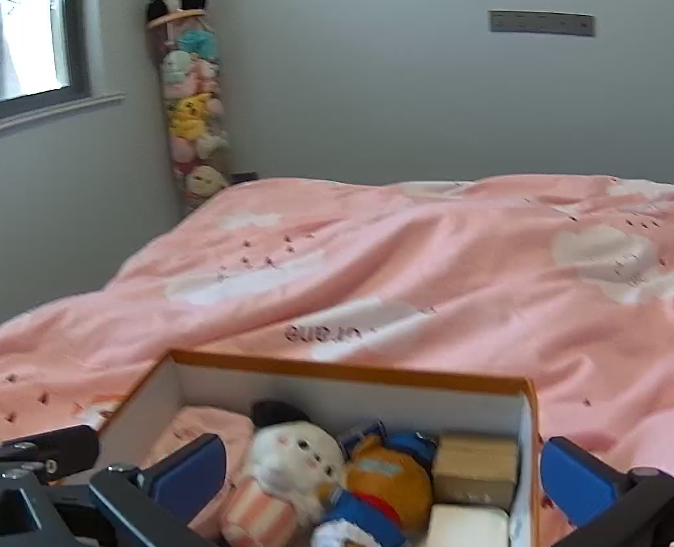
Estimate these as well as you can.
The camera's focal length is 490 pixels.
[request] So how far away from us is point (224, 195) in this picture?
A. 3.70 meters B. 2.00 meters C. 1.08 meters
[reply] C
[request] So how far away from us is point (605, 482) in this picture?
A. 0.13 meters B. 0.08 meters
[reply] B
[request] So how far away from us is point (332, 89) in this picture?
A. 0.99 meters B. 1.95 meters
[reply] B
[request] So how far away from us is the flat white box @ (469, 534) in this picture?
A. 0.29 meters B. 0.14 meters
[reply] A
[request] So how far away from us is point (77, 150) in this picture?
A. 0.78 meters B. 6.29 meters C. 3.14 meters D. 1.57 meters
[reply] D
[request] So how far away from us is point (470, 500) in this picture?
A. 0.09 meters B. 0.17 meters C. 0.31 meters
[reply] C
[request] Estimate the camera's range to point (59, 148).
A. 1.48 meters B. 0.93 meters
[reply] A
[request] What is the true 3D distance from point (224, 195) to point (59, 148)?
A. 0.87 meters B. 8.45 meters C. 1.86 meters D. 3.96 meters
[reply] A
